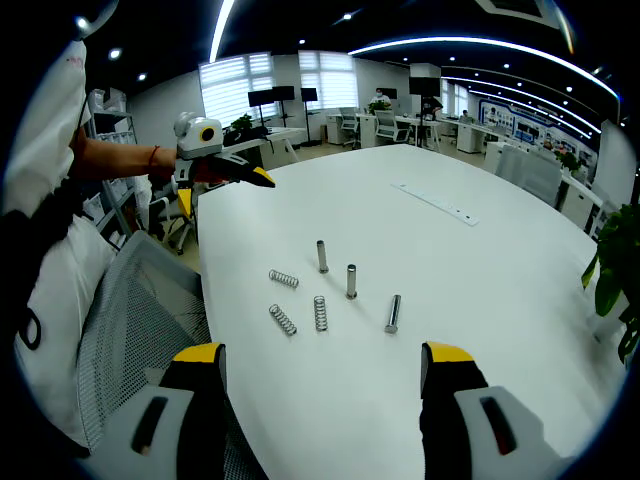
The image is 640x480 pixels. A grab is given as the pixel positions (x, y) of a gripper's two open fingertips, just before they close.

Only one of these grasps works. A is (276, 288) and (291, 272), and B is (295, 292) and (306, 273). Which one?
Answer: A

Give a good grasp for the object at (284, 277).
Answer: [[263, 273], [305, 286]]

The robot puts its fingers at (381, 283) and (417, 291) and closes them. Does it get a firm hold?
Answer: No

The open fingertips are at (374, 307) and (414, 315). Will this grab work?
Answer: Yes

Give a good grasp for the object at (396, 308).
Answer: [[392, 340], [394, 291]]

